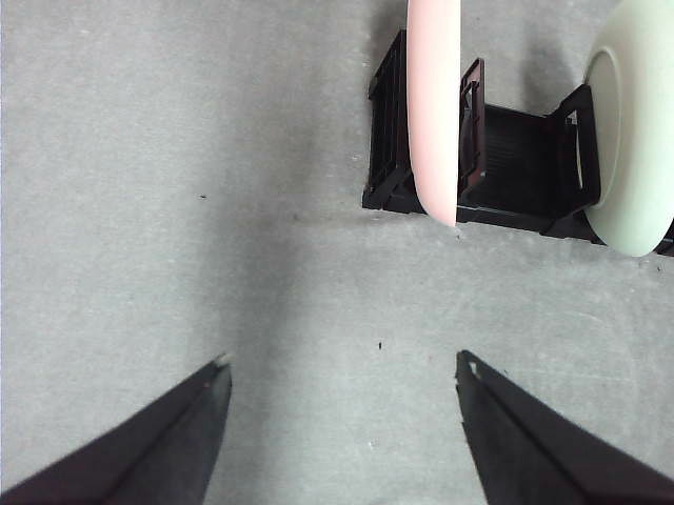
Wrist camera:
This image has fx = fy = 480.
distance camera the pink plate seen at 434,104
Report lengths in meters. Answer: 0.256 meters
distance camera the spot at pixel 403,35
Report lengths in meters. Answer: 0.361 meters
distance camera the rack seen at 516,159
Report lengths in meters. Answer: 0.448 meters
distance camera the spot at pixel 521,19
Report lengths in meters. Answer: 0.506 meters
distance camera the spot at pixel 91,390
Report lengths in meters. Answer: 0.317 meters
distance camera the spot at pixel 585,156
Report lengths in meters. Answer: 0.386 meters
